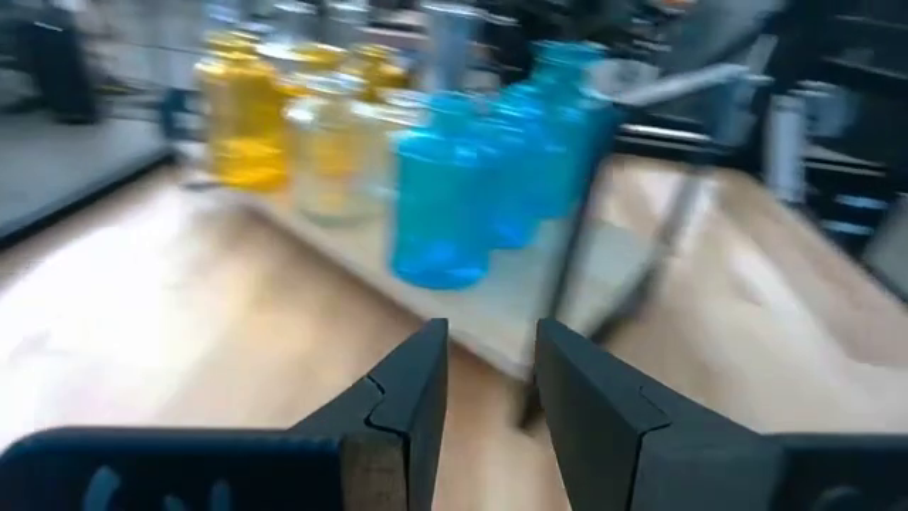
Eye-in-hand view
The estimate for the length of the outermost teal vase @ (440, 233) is 0.11 m.
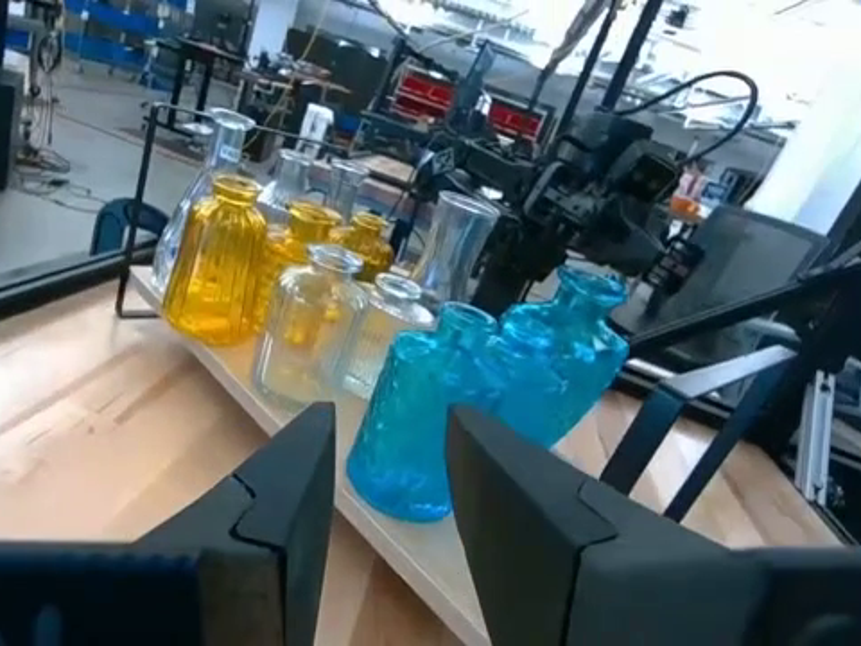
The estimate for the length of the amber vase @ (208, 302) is 0.11 m.
